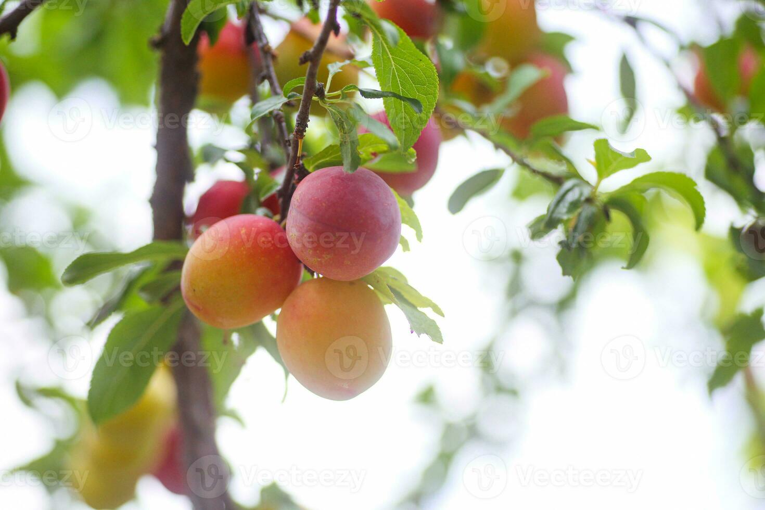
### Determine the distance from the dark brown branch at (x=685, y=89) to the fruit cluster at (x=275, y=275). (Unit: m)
Around 0.269 m, point to point.

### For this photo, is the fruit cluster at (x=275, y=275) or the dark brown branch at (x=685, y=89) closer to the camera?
The fruit cluster sits closer.

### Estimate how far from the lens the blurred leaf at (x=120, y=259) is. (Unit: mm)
Estimated at 347 mm.

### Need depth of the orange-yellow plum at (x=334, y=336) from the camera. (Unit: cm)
It's 30.3 cm away.

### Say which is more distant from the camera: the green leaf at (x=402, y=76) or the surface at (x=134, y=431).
The surface at (x=134, y=431) is further away.

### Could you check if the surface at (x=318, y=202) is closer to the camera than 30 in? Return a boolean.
True

